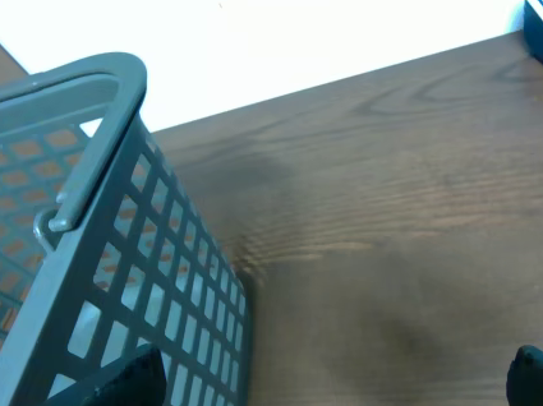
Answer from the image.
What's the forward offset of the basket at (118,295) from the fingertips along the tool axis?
11.3 cm
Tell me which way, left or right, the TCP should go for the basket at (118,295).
Left
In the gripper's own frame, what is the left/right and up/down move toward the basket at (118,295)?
11.6 cm left, then 6.3 cm down
